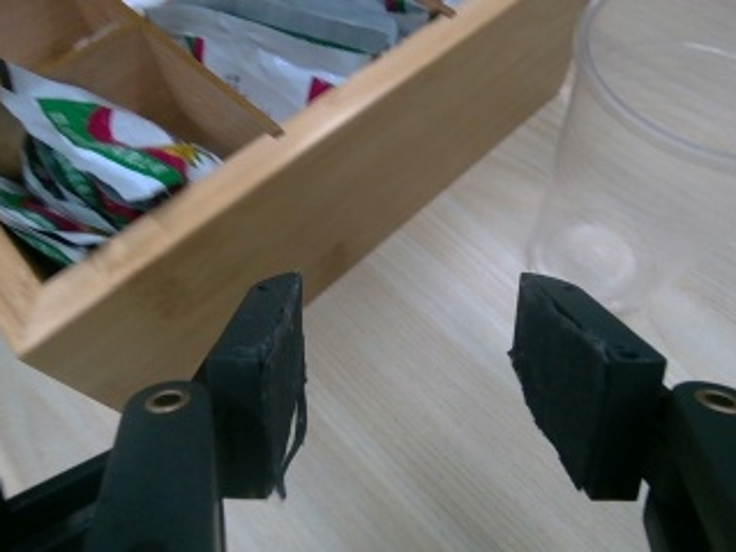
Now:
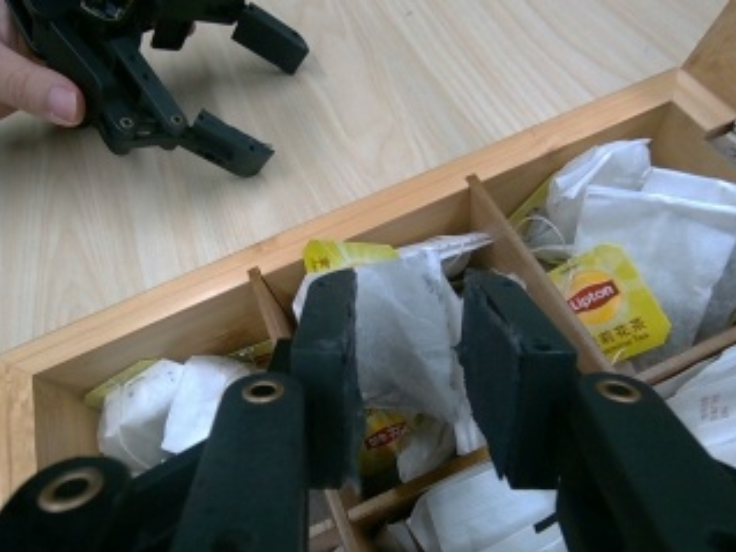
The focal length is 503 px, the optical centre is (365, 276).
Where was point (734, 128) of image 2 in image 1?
out of view
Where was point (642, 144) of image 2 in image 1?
out of view
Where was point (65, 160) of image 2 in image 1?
out of view
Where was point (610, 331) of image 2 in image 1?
out of view
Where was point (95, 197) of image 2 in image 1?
out of view
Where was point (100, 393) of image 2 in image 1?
out of view
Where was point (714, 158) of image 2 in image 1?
out of view
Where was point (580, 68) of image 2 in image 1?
out of view
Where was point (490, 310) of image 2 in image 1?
on the gripper
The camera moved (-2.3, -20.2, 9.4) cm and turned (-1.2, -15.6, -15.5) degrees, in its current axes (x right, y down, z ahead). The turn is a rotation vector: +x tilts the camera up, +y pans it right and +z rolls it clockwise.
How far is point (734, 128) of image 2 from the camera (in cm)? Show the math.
In image 1: out of view, so can't triangulate
Depth ≈ 14.8 cm
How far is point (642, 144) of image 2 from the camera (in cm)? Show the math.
In image 1: out of view, so can't triangulate
Depth ≈ 15.1 cm
